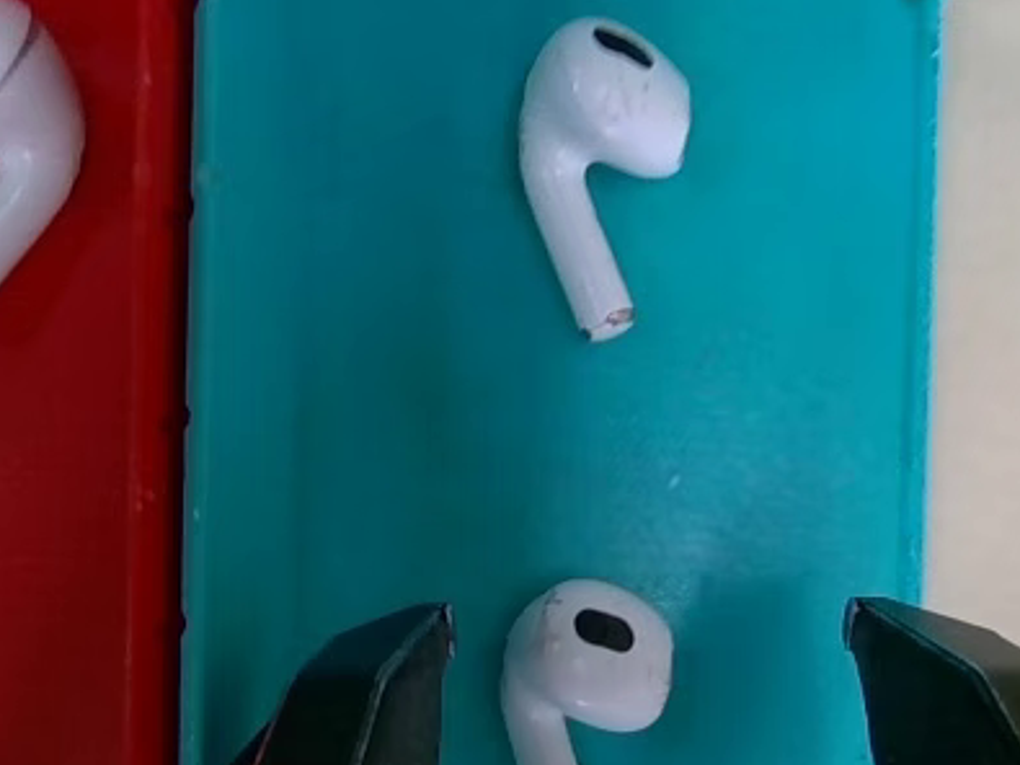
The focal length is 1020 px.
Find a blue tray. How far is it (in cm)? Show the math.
Position in the image: (409, 432)
Edge pixels: (188, 521), (921, 541)
Apparent span = √((921 - 188)² + (541 - 521)²) = 733 px
Physical span ≈ 8.1 cm
Depth = focal length × physical span / apparent span = 1020 × 8.1 / 733 = 11.3 cm
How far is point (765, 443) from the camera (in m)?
0.120
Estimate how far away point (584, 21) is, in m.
0.108
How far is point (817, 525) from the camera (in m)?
0.120
